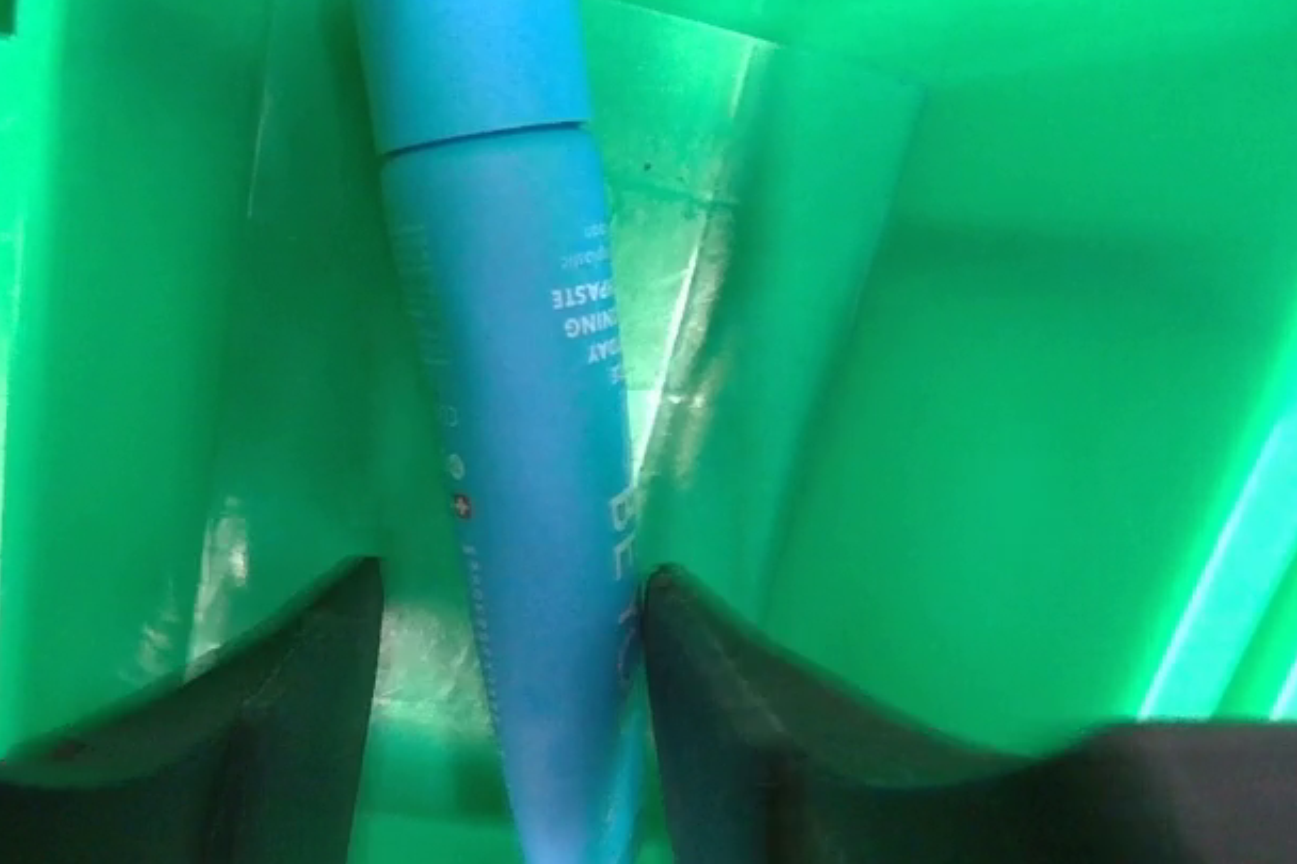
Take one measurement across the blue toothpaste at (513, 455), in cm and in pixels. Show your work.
Physical size ≈ 2.3 cm
Edges: (447, 465), (627, 440)
Apparent size = √((627 - 447)² + (465 - 440)²) = 182 px
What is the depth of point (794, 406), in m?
0.150
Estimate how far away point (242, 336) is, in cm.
13.8
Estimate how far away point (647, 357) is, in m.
0.143
